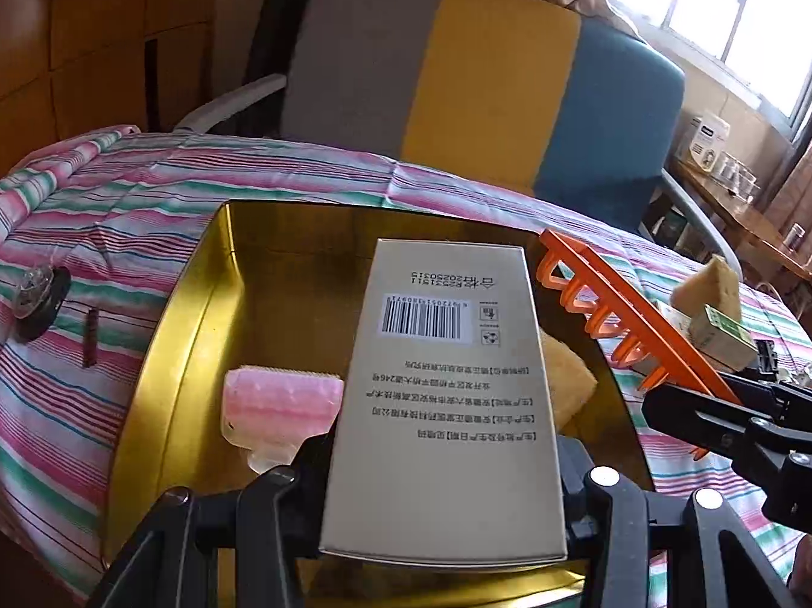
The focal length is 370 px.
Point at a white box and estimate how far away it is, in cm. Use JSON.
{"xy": [447, 337], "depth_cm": 10.0}
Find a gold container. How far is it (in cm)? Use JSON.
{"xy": [269, 288], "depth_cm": 26.2}
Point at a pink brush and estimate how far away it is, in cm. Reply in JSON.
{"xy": [269, 408], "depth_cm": 16.4}
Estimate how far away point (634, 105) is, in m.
0.808
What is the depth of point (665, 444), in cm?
24.6
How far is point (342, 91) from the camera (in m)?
0.842
